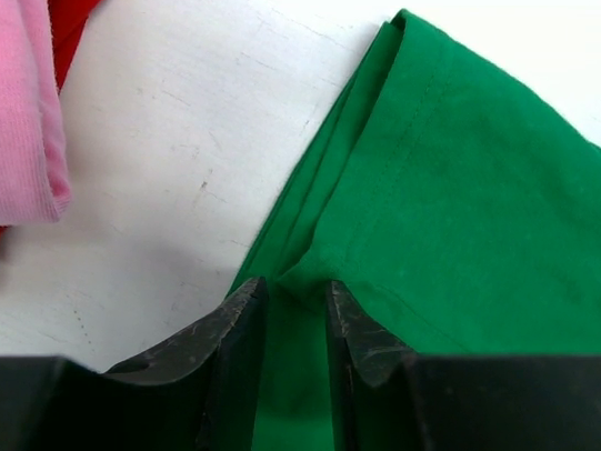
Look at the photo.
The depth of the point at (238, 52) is 17.6 centimeters.
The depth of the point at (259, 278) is 14.6 centimeters.
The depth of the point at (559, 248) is 17.6 centimeters.
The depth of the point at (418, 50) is 16.6 centimeters.
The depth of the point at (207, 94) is 17.2 centimeters.
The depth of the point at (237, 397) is 9.6 centimeters.
